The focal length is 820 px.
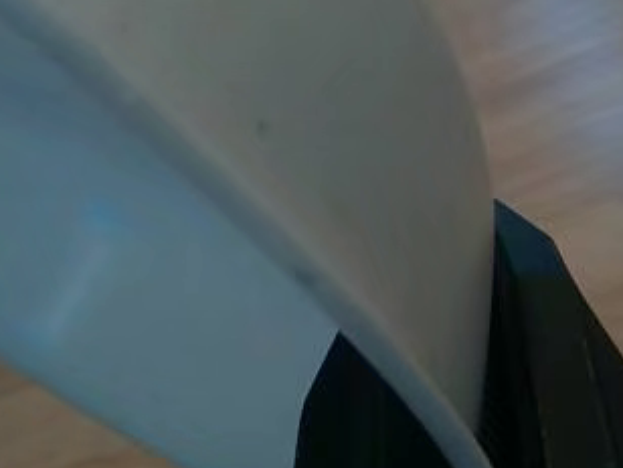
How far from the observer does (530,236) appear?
8.5cm

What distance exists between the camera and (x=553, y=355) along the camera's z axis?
73 mm

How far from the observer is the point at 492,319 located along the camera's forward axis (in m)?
0.08

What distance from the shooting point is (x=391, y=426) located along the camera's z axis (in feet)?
0.22

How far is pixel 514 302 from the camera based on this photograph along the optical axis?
7.8cm

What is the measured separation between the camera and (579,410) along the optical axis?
2.73 inches

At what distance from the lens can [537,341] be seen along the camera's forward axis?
0.07 meters

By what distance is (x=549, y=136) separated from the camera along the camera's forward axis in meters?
0.31

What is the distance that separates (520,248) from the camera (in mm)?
83
